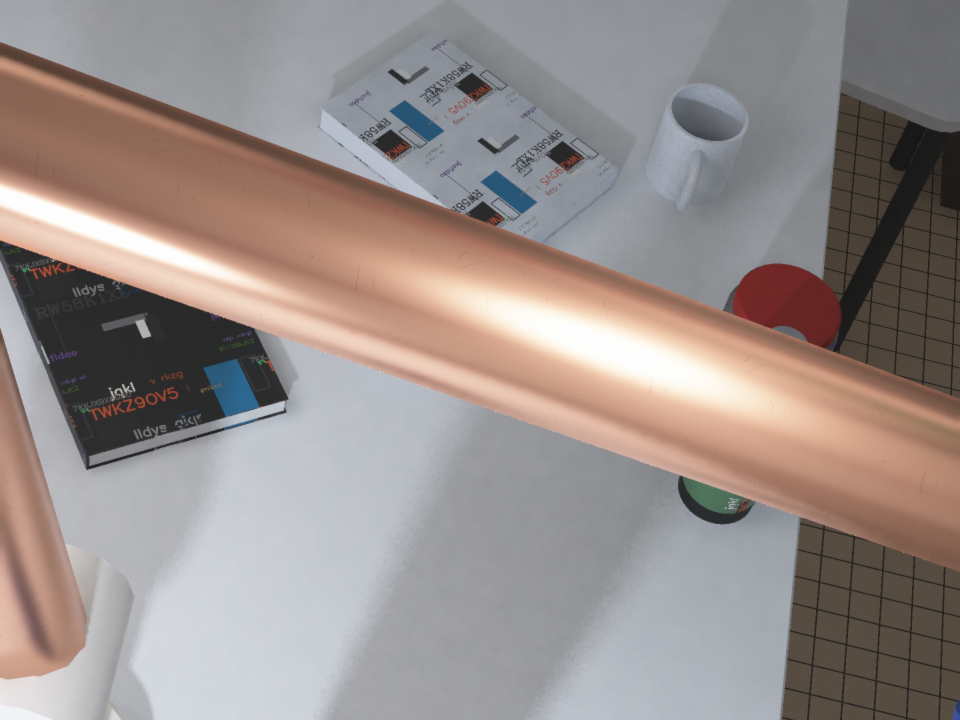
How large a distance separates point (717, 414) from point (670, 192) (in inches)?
32.63

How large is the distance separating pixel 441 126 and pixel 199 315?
278 millimetres

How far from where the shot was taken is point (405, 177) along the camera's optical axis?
5.069 feet

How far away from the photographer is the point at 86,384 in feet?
4.523

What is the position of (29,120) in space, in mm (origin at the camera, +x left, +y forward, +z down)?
(167, 714, -89)

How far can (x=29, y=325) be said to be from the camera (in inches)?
55.60

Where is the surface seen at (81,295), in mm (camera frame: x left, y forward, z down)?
(294, 1425, -48)

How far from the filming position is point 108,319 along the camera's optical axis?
4.644ft

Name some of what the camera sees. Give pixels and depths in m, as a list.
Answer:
- book [466, 142]: 1.572 m

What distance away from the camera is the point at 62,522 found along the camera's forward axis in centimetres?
132.9

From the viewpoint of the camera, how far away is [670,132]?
1.560m

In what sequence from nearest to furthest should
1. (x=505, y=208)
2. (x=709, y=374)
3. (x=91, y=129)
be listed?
(x=91, y=129) < (x=709, y=374) < (x=505, y=208)

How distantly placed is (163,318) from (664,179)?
43.8 cm

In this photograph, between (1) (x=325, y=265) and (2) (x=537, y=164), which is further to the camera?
(2) (x=537, y=164)

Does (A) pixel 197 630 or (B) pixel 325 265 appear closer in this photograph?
(B) pixel 325 265

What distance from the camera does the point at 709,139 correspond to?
162.6cm

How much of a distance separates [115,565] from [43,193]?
63.7cm

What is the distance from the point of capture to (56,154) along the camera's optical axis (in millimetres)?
715
